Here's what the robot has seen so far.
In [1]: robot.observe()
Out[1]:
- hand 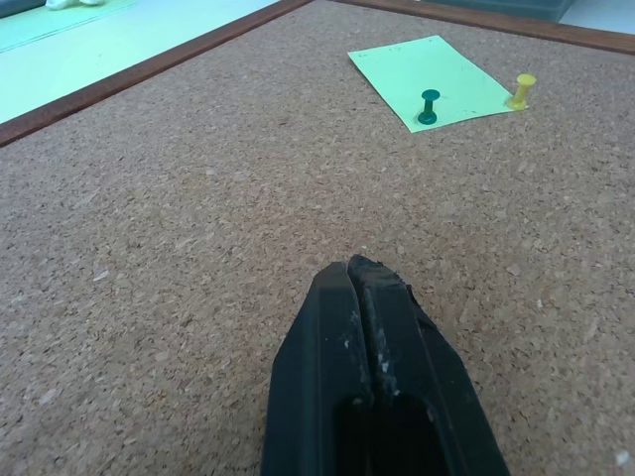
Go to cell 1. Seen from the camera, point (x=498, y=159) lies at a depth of 6 inches.
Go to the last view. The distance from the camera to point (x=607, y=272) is 4 inches.
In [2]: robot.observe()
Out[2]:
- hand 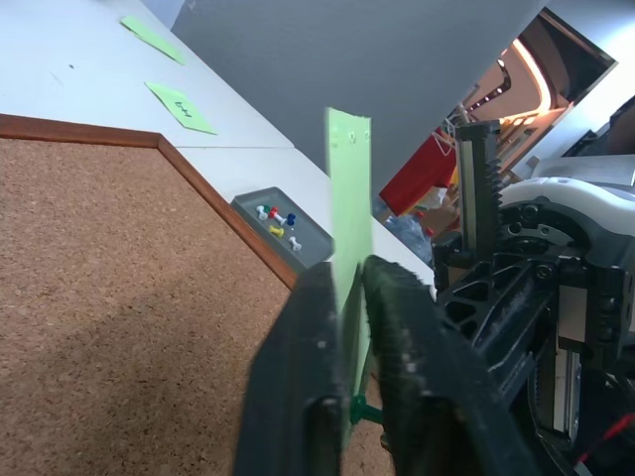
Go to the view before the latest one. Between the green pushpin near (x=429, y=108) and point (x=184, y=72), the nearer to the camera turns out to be the green pushpin near (x=429, y=108).
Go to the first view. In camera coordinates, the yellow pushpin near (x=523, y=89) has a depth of 6 inches.
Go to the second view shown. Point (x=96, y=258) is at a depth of 7 inches.
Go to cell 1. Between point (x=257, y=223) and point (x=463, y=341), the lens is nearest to point (x=463, y=341).
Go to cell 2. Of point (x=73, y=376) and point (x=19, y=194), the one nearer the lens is point (x=73, y=376).
